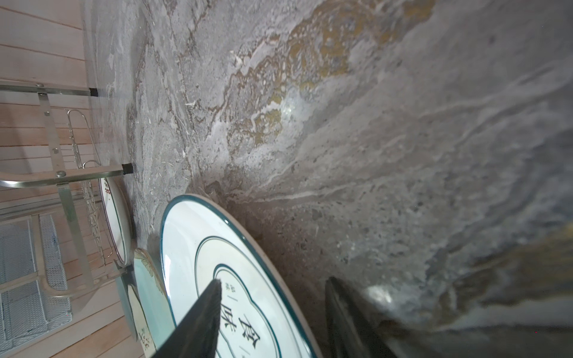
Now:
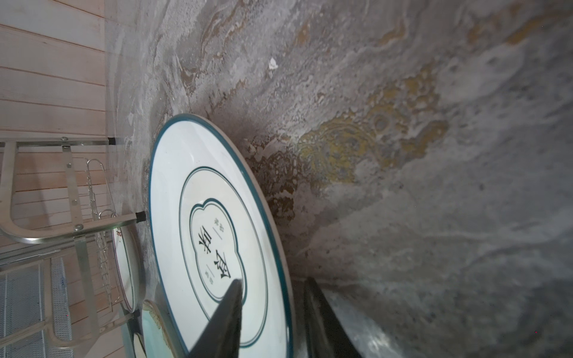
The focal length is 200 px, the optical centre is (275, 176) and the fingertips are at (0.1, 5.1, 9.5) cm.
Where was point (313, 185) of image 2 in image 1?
[303, 87]
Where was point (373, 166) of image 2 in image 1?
[369, 47]
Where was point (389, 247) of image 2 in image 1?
[380, 139]
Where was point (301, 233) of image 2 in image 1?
[288, 147]
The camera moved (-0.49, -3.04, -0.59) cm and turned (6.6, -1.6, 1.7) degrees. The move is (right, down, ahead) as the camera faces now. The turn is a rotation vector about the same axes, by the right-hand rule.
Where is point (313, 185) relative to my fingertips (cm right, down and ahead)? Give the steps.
In image 1: (303, 87)
Lens distortion: small, but non-square pixels can throw off triangulation
Depth by eye ≈ 9.7 cm
Right of the camera = (x - centre x) × depth / focal length = (313 - 275) × 9.7 / 200 = 1.8 cm
Down from the camera = (y - centre y) × depth / focal length = (185 - 176) × 9.7 / 200 = 0.4 cm
From the fingertips = (right, down, depth) - fingertips = (1.8, 0.4, 9.7) - (0.1, 5.1, 9.5) = (1.7, -4.7, 0.2) cm
Between the fingers? no
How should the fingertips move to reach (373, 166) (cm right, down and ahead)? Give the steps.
In image 1: (369, 47)
Lens distortion: small
Corrected for the turn = (369, 47) rotated by (-6.6, 1.6, -1.7) degrees = (366, 74)
Parallax in y = 74 - 166 = -92 px
Pixels from centre = 74 - 176 = -102 px
Depth = (focal length × move down - pixels from centre × move ahead) / parallax = (200 × (-3.04) - (-102) × (-0.59)) / (-92) = (-608 - 60.18) / (-92) = -668.18 / (-92) = 7.3 cm
Right of the camera = (x - centre x) × depth / focal length = (373 - 275) × 7.3 / 200 = 3.6 cm
Down from the camera = (y - centre y) × depth / focal length = (166 - 176) × 7.3 / 200 = -0.4 cm
From the fingertips = (right, down, depth) - fingertips = (3.6, -0.4, 7.3) - (0.1, 5.1, 9.5) = (3.5, -5.5, -2.2) cm
Between the fingers? no
